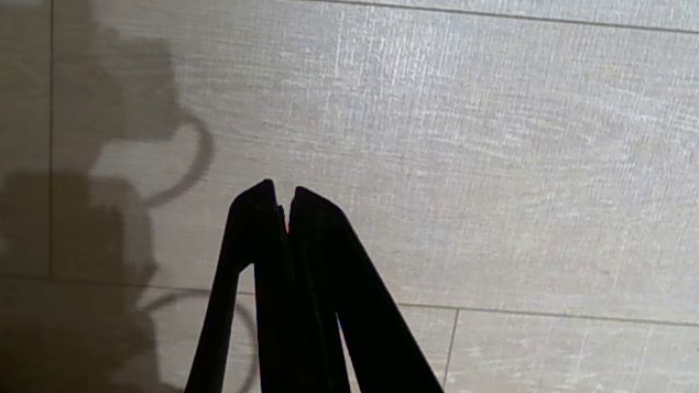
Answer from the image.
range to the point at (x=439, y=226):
19.6 in
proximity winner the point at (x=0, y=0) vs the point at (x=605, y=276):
the point at (x=0, y=0)
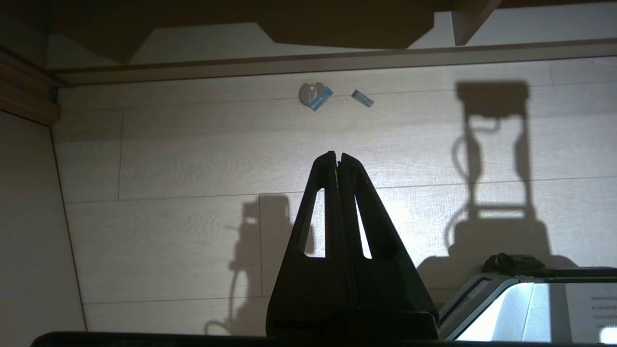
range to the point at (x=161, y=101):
26.2 in
